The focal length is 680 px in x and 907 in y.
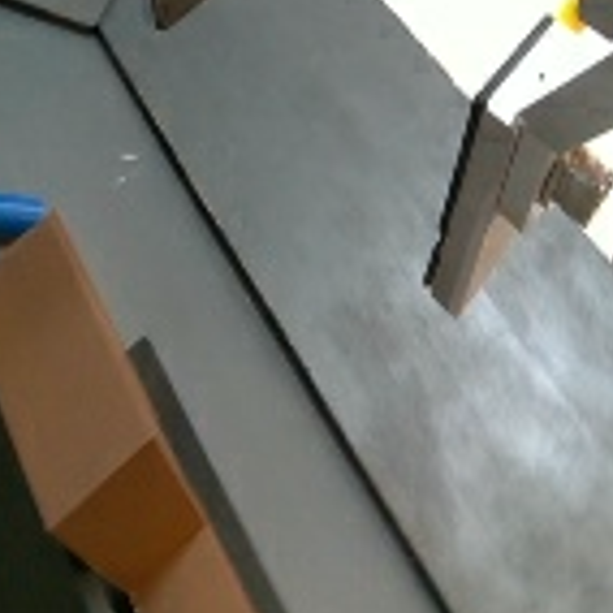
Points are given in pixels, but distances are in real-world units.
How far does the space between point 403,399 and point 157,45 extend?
0.284 meters

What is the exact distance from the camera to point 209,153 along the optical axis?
0.484m

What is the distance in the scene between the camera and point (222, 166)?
1.575ft

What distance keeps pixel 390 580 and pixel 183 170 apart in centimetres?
25.9

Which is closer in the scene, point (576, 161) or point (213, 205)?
point (576, 161)

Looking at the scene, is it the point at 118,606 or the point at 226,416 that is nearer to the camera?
the point at 118,606

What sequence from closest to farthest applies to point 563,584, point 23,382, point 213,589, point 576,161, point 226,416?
point 576,161, point 23,382, point 213,589, point 226,416, point 563,584

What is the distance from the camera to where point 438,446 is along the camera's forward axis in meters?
0.405

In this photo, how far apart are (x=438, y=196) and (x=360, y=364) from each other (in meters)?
0.110

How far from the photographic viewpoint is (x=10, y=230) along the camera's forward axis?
31.3 centimetres

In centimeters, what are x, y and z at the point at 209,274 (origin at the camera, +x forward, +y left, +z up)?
(43.0, 6.2, 1.6)

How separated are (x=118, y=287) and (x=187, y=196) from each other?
0.127 metres

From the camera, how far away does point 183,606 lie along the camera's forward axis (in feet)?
0.715

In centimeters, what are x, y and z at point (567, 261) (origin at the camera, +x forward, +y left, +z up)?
(45.2, -17.0, 2.3)

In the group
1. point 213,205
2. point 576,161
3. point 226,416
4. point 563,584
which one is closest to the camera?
point 576,161

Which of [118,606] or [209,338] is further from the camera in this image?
[209,338]

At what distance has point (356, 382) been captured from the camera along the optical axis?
41.9cm

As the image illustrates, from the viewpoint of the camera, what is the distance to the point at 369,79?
50.3 centimetres

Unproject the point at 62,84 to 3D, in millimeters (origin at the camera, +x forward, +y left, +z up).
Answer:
(450, 168, 115)

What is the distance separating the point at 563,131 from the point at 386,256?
353mm

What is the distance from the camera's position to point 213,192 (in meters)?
0.472

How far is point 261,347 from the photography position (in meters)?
0.419

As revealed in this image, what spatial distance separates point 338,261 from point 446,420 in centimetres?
10.4
